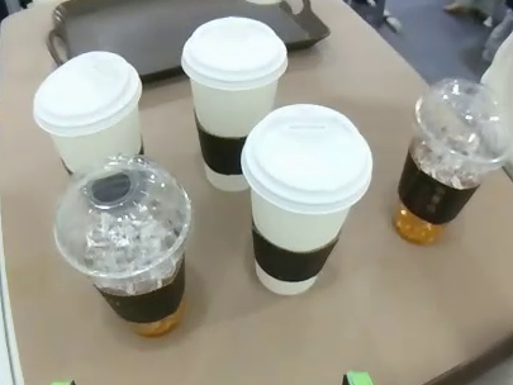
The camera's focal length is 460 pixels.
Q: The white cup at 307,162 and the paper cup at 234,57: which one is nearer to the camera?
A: The white cup, by the look of it.
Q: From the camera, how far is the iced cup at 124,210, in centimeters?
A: About 25.8 centimeters.
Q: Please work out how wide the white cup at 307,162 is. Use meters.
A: Something like 0.081 meters.
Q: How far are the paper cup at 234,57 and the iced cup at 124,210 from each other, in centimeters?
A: It comes to 17.0 centimeters.
